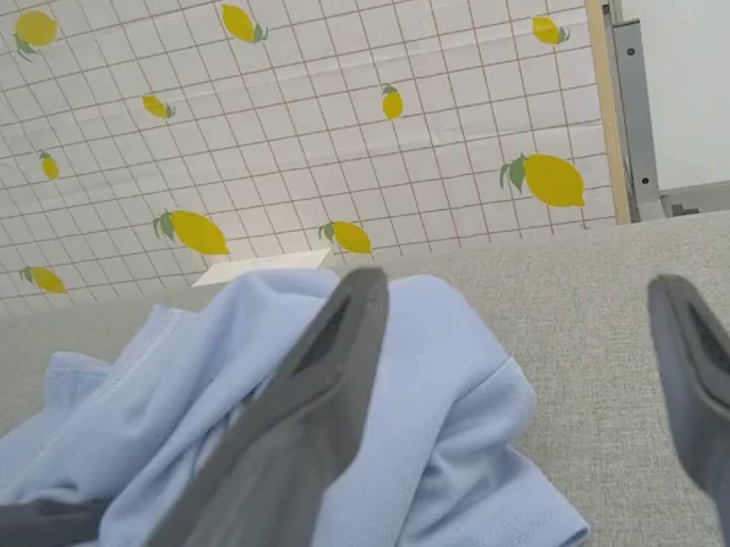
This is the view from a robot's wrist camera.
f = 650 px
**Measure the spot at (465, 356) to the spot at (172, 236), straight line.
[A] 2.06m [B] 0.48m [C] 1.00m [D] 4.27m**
C

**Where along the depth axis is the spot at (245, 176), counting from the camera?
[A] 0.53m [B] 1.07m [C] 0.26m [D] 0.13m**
B

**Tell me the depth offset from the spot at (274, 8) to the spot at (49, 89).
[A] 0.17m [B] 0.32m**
A

